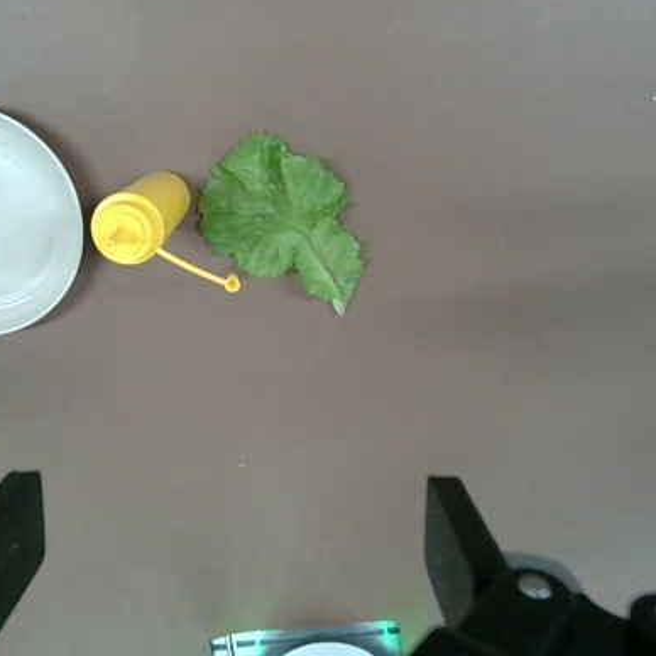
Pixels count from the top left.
Q: Suppose a robot labels objects in order along a horizontal pass, and the green lettuce leaf gets an earlier label than the yellow squeeze bottle @ (137, 217). Did it start at the left or right?
[A] right
[B] left
A: A
Q: To check whether a tray fits between them, you run a ruler from the green lettuce leaf toward the yellow squeeze bottle @ (137, 217). Which way in the picture does it point, left or right?
[A] left
[B] right
A: A
